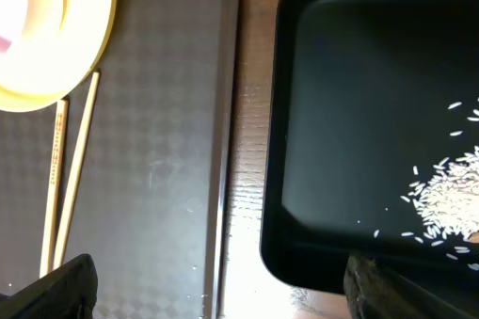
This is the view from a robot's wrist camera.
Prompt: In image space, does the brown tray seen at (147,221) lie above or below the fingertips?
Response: Above.

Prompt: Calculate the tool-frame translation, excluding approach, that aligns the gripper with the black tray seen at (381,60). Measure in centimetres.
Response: 10.2cm right, 5.4cm up.

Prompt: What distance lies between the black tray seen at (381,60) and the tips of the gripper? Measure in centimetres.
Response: Roughly 17.0cm.

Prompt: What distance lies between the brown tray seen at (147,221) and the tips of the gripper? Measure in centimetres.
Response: Roughly 17.3cm.

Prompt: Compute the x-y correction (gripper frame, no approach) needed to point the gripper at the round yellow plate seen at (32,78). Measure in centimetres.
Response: 14.9cm left, 3.5cm up.

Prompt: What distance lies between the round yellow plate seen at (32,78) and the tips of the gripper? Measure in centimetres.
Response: Roughly 23.6cm.

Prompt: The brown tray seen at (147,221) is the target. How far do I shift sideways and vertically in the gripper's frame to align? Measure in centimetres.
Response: 5.8cm left, 7.7cm down.

